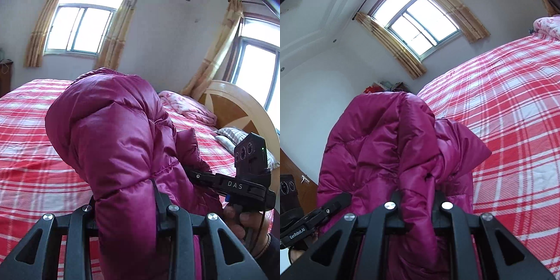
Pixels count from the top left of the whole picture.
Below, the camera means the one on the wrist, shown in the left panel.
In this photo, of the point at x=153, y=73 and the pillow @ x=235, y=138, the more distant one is the point at x=153, y=73.
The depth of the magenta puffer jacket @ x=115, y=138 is 98mm.
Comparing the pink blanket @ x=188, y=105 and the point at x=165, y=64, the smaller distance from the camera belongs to the pink blanket @ x=188, y=105.
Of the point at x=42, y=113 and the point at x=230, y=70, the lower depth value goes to the point at x=42, y=113.
